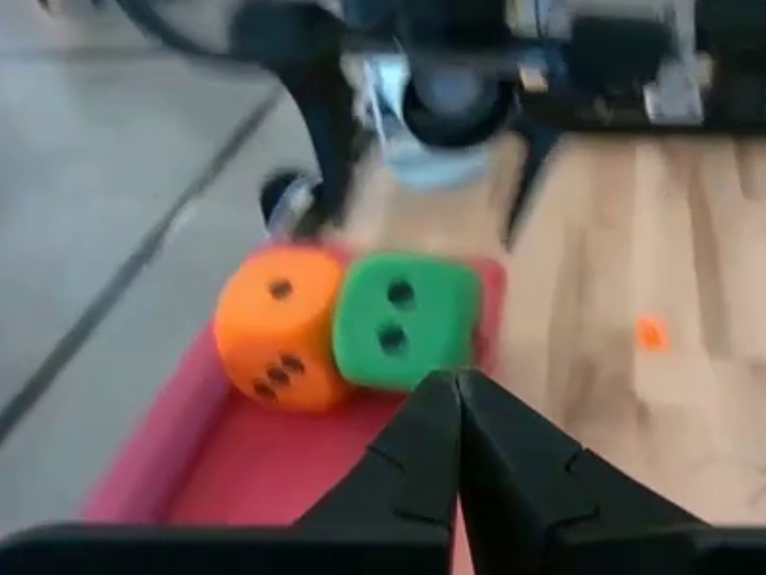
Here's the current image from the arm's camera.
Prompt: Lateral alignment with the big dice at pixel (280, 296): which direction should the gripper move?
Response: Left.

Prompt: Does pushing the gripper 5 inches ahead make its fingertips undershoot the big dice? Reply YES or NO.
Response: YES.

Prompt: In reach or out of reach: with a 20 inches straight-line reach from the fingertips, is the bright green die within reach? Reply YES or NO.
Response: YES.

